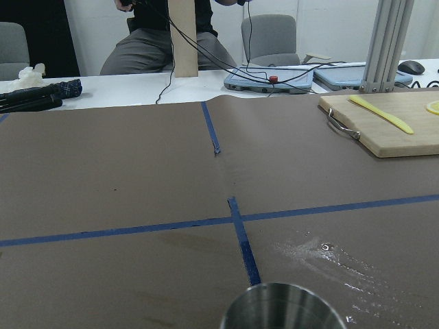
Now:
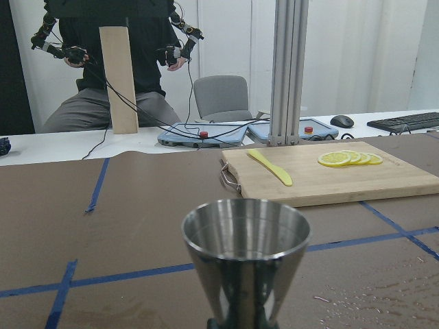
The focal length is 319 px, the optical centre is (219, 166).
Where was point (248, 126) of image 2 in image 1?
[314, 71]
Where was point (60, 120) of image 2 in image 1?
[118, 62]
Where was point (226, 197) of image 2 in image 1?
[344, 143]
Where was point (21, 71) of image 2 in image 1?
[64, 9]
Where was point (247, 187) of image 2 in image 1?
[368, 134]
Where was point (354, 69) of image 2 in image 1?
[412, 8]
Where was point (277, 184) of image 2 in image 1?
[397, 132]
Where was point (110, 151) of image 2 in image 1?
[178, 94]
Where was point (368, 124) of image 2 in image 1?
[437, 71]
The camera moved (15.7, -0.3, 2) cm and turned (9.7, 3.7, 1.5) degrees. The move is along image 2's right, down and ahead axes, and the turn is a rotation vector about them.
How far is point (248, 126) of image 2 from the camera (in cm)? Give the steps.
Same point in image 1: (314, 71)
Lens distortion: small
With the camera's turn undone = (314, 71) rotated by (-9.7, -3.7, -1.5) degrees = (287, 127)
Shift in x = 287 - 248 = 39 px
Pixels from centre = 287 - 219 = 68 px
Depth = (focal length * move right - pixels from centre * move ahead) / shift = (319 * 15.7 - 68 * 2) / 39 = (5008.3 - 136) / 39 = 4872.3 / 39 = 124.9 cm
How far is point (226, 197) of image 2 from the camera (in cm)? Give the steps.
Same point in image 1: (344, 143)
Lens distortion: small
With the camera's turn undone = (344, 143) rotated by (-9.7, -3.7, -1.5) degrees = (321, 194)
Shift in x = 321 - 226 = 95 px
Pixels from centre = 321 - 219 = 102 px
Depth = (focal length * move right - pixels from centre * move ahead) / shift = (319 * 15.7 - 102 * 2) / 95 = (5008.3 - 204) / 95 = 4804.3 / 95 = 50.6 cm
